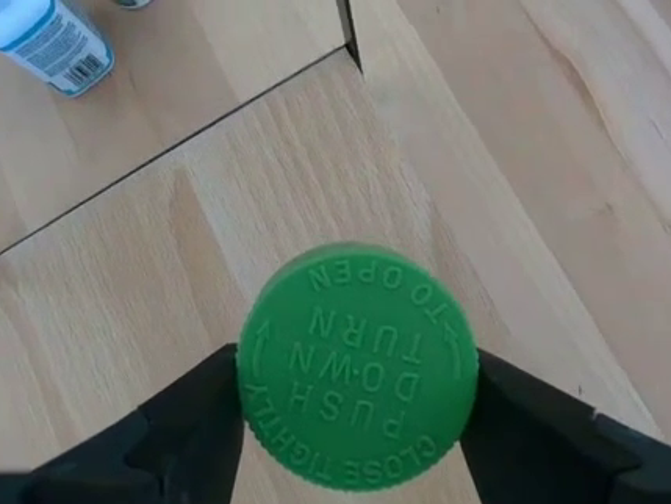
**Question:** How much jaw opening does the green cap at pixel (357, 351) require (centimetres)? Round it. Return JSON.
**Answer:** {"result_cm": 4}

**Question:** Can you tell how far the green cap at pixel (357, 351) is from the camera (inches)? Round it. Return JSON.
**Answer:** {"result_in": 4}

